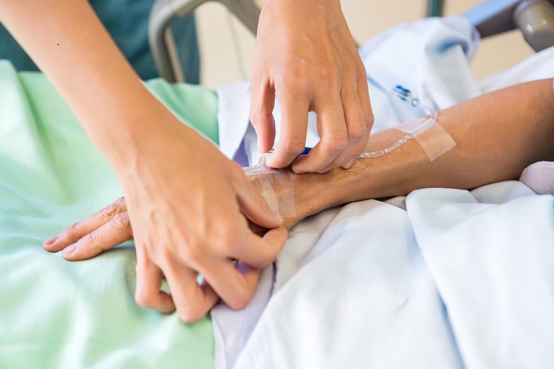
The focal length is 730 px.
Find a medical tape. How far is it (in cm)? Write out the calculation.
Pixel: (429, 136)
Opposite edges: (403, 123), (451, 148)
Apparent span = √((451 − 403)² + (148 − 123)²) = 54 px
True span ≈ 5.0 cm
Depth = focal length × true span / apparent span = 730 × 5.0 / 54 = 67.6 cm
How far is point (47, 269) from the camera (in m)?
0.540
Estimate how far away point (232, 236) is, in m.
0.482
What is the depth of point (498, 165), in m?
0.679
